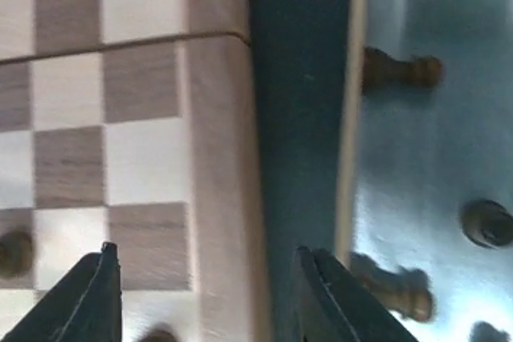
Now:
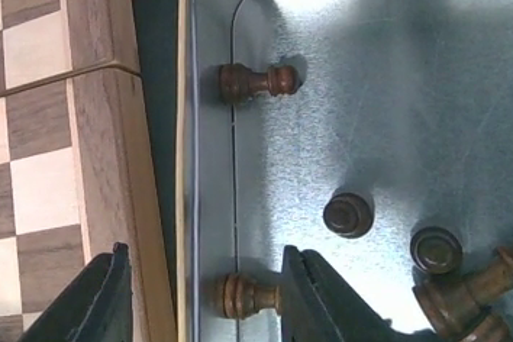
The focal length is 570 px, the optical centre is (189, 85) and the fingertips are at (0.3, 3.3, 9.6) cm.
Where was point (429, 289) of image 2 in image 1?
out of view
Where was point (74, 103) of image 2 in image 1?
[187, 69]
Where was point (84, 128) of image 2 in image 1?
[198, 98]
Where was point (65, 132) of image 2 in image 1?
[174, 100]
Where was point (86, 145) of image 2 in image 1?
[198, 117]
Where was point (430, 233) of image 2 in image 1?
out of view
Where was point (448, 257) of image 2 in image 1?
out of view
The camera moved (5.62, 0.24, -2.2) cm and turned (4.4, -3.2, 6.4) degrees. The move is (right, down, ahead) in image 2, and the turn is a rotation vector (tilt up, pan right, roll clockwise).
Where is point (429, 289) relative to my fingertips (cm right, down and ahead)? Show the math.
Match in image 1: out of view, so can't triangulate
Estimated depth ≈ 17.1 cm
Right of the camera = (x - centre x) · depth / focal length = (429 - 189) · 17.1 / 570 = 7.2 cm
Down from the camera = (y - centre y) · depth / focal length = (289 - 85) · 17.1 / 570 = 6.1 cm
Offset = (right, down, depth) - fingertips = (7.2, 6.1, 17.1) - (0.3, 3.3, 9.6) = (6.9, 2.8, 7.5) cm
Between the fingers? no
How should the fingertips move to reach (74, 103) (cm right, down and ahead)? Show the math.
Match in image 1: (187, 69)
Lens distortion: small
With the camera's turn undone = (187, 69) rotated by (-4.4, 3.2, -6.4) degrees = (219, 111)
Disparity in x = 219 - 74 = 145 px
Pixels from centre = 219 - 189 = 30 px
Depth = (focal length · move right - pixels from centre · move ahead) / disparity = (570 · 5.62 - 30 · (-2.2)) / 145 = (3203.4 - (-66)) / 145 = 3269.4 / 145 = 22.5 cm
Right of the camera = (x - centre x) · depth / focal length = (74 - 189) · 22.5 / 570 = -4.5 cm
Down from the camera = (y - centre y) · depth / focal length = (103 - 85) · 22.5 / 570 = 0.7 cm
Offset = (right, down, depth) - fingertips = (-4.5, 0.7, 22.5) - (0.3, 3.3, 9.6) = (-4.8, -2.6, 12.9) cm
Between the fingers? no
